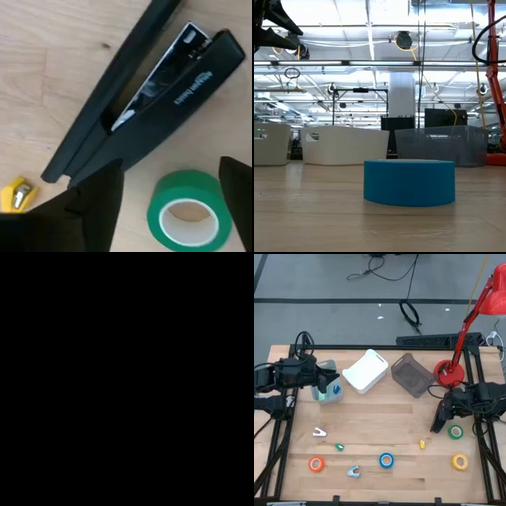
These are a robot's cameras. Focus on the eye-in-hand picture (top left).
Could you work out the full three-part move from my fingertips to the green tape at column 190, row 211 (m)? Just the number. Use signs: + is left and down and forward.
=> [-0.023, 0.078, 0.058]
Could you work out the full three-part move from my fingertips to the black stapler at column 162, row 92 (m)? Just the number. Use signs: + is left and down and forward.
=> [0.003, -0.029, 0.032]
